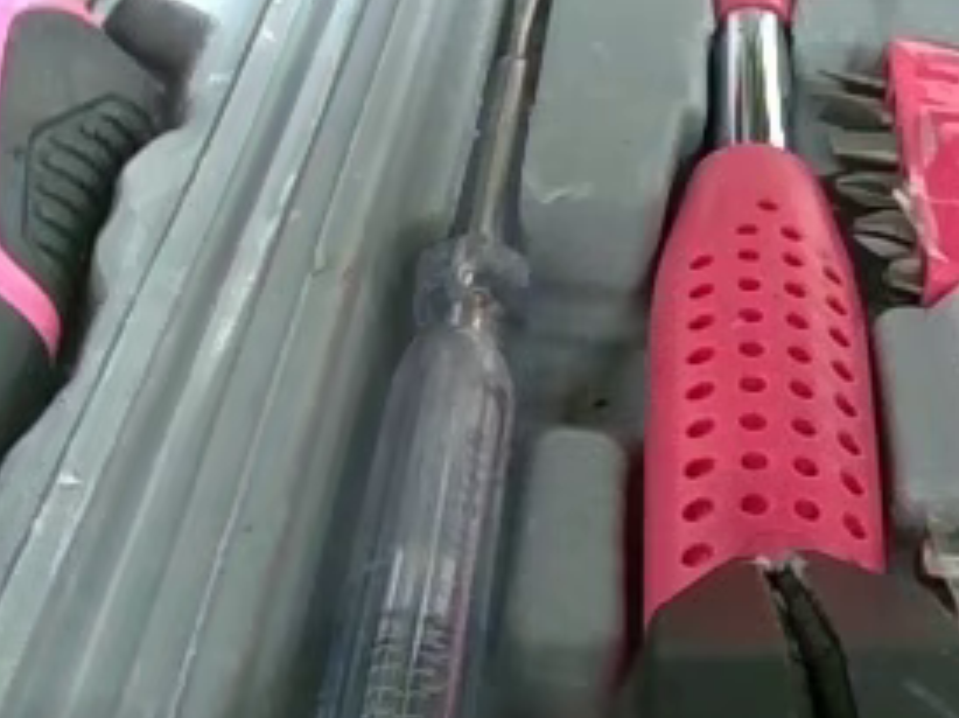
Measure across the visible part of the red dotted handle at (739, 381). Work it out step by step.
Real size ~ 2.0 cm
Endpoints: (652, 381), (873, 381)
Size in pixels = 873 - 652 = 221 px
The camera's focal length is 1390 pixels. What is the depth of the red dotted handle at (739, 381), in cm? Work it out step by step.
Depth = focal length * real size / size in pixels = 1390 * 2.0 / 221 = 12.6 cm
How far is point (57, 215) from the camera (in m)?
0.124
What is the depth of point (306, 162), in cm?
12.7
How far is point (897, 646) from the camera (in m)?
0.080
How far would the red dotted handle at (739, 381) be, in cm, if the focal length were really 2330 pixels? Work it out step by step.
Depth = focal length * real size / size in pixels = 2330 * 2.0 / 221 = 21.1 cm
